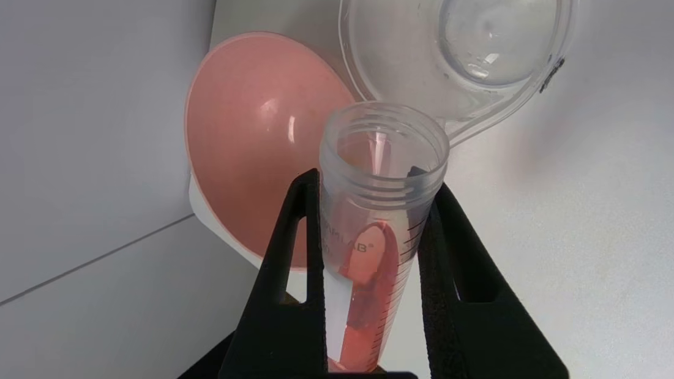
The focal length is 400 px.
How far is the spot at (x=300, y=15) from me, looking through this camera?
Looks like 11.2 inches.
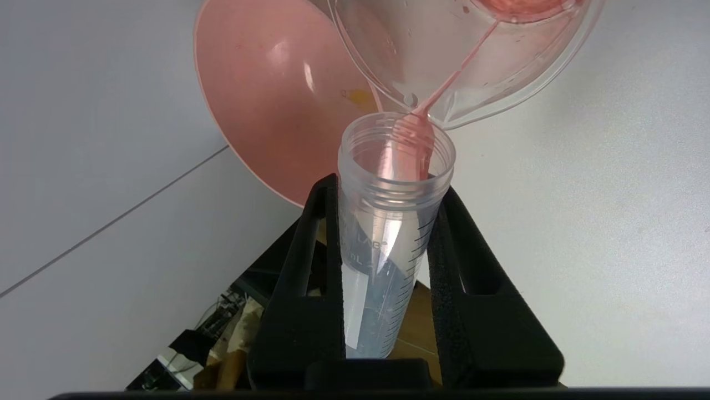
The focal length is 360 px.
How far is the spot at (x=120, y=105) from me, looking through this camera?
Looks like 11.1 inches.
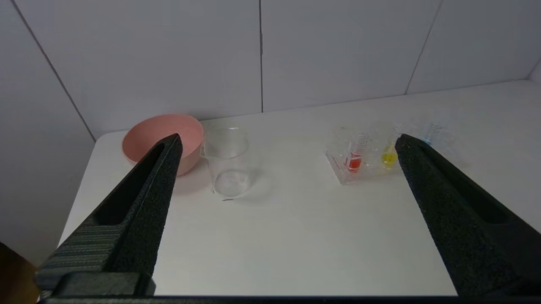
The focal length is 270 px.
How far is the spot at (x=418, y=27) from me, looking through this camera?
Looks like 23.8 inches.
